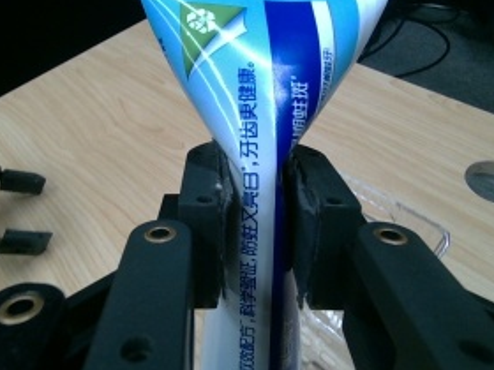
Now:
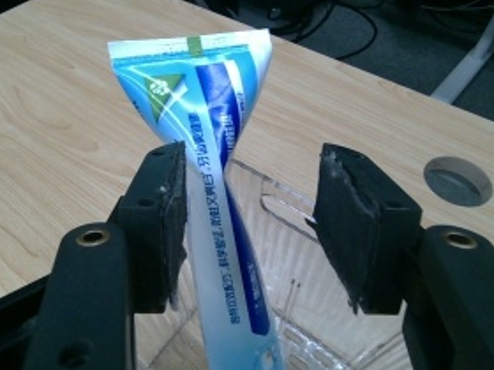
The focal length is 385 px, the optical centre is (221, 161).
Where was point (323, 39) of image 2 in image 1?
[391, 55]
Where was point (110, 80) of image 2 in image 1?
hidden
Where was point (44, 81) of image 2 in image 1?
[142, 94]
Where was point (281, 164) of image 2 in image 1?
[335, 163]
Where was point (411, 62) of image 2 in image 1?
[487, 77]
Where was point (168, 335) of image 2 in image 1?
hidden
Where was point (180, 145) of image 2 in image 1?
moved
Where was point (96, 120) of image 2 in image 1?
[182, 125]
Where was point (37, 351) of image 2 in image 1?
on the gripper
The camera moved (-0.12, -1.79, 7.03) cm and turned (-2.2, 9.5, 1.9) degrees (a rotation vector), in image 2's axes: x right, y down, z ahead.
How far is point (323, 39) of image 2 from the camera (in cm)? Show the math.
Same point in image 1: (391, 55)
Lens distortion: small
With the camera's turn undone = (391, 55) rotated by (2.2, -9.5, -1.9) degrees = (317, 41)
Shift in x = 317 − 323 = -6 px, too small to triangulate
Depth by eye ≈ 156.8 cm
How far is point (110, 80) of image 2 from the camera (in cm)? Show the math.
Same point in image 1: hidden, so can't triangulate
Depth by eye ≈ 39.9 cm
